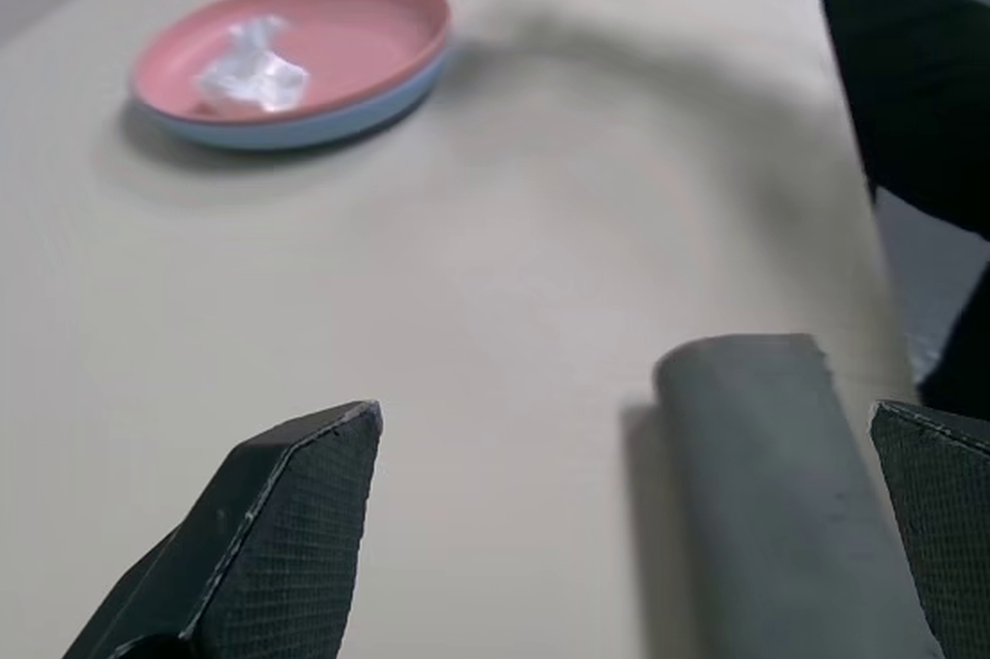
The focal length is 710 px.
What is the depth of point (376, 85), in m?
0.390
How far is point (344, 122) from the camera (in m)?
0.391
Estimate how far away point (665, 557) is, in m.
0.221
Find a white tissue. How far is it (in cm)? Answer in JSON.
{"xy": [247, 79], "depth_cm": 40.7}
